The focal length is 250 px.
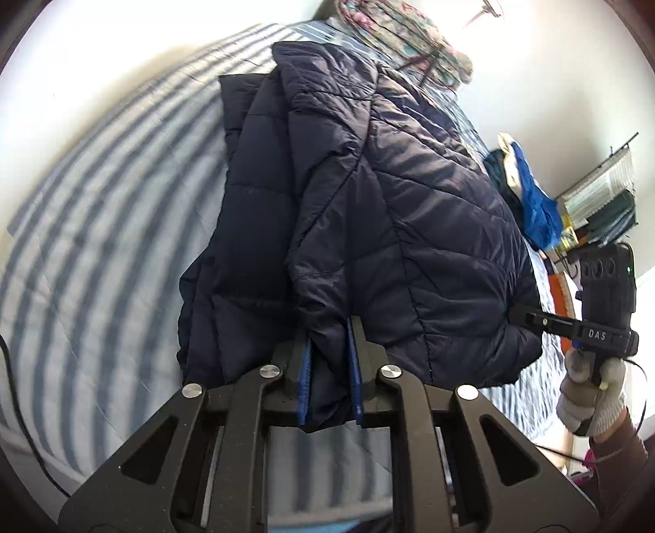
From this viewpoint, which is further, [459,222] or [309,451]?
[459,222]

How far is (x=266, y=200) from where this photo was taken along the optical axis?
0.405ft

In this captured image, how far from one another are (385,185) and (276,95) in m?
0.101

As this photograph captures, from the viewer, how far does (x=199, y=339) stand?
0.097 m

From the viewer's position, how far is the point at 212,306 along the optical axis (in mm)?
104

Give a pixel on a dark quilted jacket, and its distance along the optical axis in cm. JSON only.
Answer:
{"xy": [368, 213], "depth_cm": 12.7}

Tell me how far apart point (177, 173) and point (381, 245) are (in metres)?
0.139

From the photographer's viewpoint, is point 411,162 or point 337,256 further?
point 411,162

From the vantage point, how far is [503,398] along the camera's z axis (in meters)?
0.216

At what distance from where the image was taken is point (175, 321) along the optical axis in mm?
108

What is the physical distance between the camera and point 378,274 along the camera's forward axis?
124 millimetres

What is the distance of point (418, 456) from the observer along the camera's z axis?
0.042m

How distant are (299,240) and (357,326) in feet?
0.145

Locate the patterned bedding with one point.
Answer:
(401, 37)

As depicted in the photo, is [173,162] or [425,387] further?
[173,162]

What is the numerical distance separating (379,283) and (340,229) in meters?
0.033

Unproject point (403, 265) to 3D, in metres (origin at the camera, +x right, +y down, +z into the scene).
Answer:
(0.040, 0.005, 0.129)

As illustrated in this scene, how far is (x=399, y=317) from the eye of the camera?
12.4 cm

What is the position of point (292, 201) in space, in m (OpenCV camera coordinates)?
(-0.019, -0.028, 0.126)
